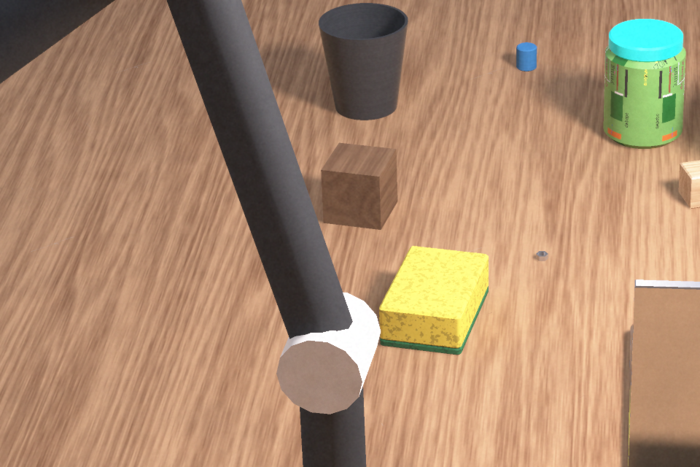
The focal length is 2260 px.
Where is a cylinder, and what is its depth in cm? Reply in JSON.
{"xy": [526, 57], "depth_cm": 237.5}
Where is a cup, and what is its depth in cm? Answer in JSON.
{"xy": [364, 58], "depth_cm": 225.2}
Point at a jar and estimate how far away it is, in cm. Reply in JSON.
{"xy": [644, 83], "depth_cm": 218.1}
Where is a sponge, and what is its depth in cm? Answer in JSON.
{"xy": [434, 300], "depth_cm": 191.5}
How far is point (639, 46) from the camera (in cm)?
217.2
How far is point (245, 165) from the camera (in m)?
1.483
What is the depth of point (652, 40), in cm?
218.3
